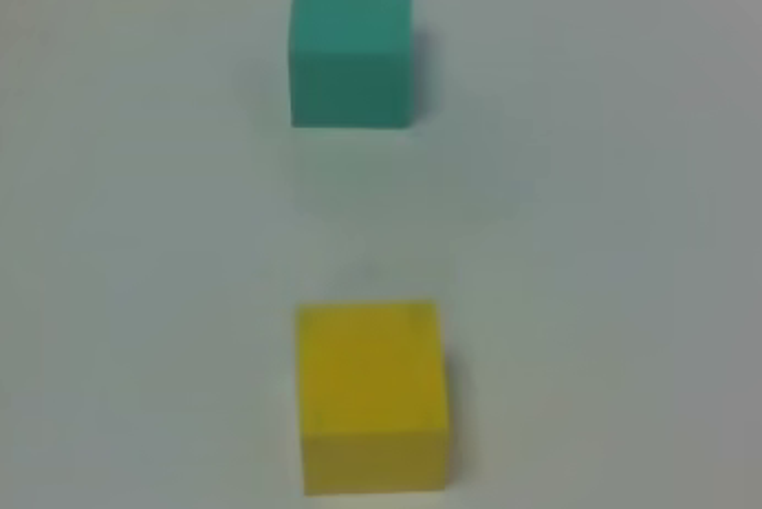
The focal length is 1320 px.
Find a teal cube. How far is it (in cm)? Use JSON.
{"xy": [349, 42], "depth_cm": 43.2}
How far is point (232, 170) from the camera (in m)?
0.448
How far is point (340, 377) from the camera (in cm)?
35.8
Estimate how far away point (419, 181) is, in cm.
44.1
